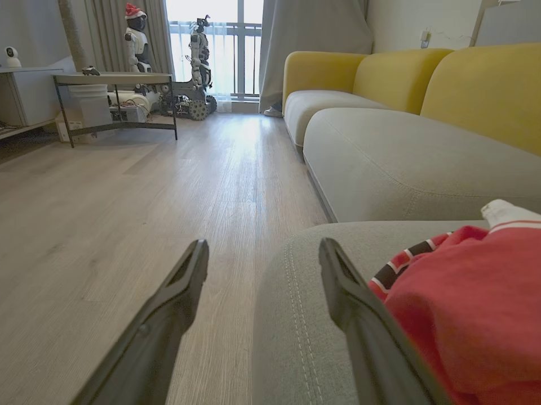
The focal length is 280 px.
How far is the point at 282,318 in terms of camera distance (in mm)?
286

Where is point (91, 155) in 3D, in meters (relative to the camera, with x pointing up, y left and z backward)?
(0.298, 1.134, -1.711)

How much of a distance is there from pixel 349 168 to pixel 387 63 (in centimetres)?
140.5

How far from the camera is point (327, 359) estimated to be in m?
0.221

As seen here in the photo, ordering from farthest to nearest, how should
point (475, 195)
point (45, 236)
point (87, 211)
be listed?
1. point (87, 211)
2. point (45, 236)
3. point (475, 195)

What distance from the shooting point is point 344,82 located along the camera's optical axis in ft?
8.137

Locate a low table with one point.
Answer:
(115, 79)

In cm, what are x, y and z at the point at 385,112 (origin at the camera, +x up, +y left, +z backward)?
(42.5, -53.9, -132.1)

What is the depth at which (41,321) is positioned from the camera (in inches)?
24.22

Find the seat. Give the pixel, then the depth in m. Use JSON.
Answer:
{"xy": [296, 327], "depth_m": 0.262}

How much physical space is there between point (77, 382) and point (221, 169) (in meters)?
1.198

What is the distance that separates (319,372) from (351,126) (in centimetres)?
96.0

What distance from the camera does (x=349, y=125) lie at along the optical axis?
1.059 metres

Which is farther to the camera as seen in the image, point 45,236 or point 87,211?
point 87,211

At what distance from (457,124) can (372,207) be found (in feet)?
2.762

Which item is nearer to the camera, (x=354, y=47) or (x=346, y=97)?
(x=346, y=97)

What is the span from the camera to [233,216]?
1.097 metres

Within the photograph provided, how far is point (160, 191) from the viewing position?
4.180 feet

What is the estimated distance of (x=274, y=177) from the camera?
58.41 inches
